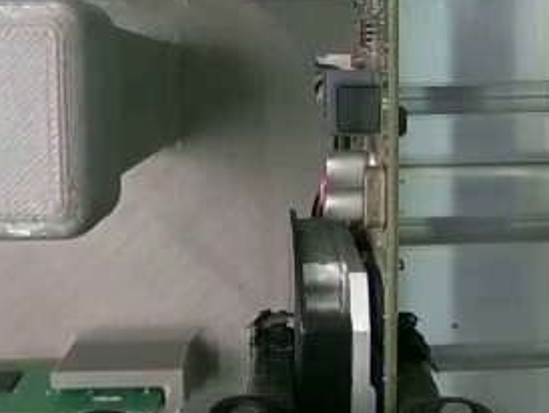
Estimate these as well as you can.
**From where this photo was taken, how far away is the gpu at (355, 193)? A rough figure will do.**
Roughly 6 in

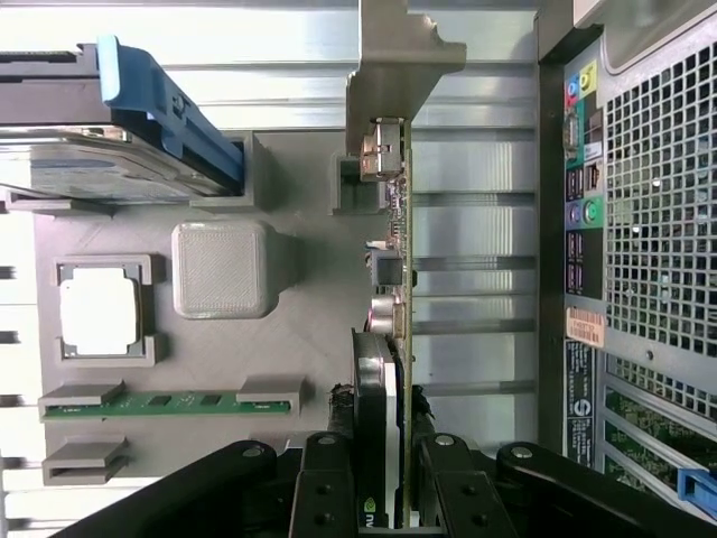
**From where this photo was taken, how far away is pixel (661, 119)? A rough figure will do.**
Roughly 7 in

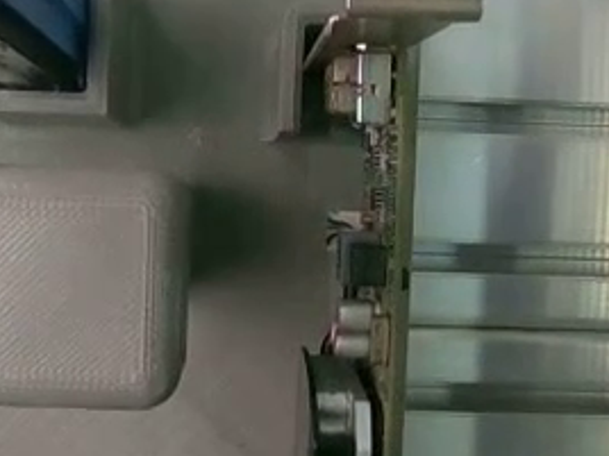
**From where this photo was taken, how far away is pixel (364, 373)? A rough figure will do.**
Roughly 7 in

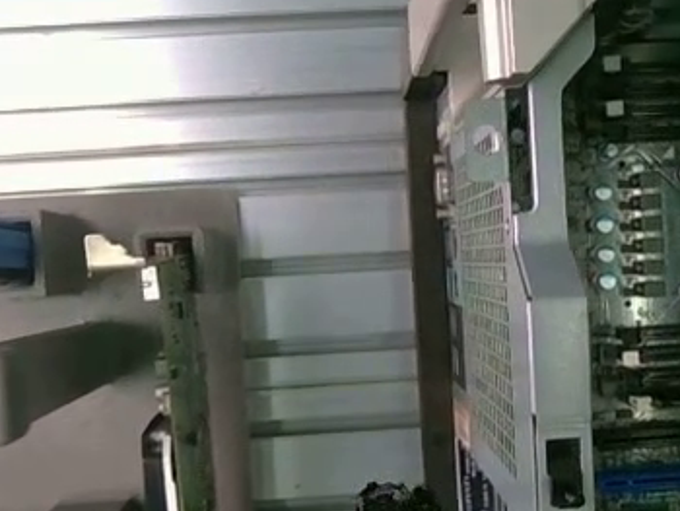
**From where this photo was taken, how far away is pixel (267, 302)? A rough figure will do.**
Roughly 15 in

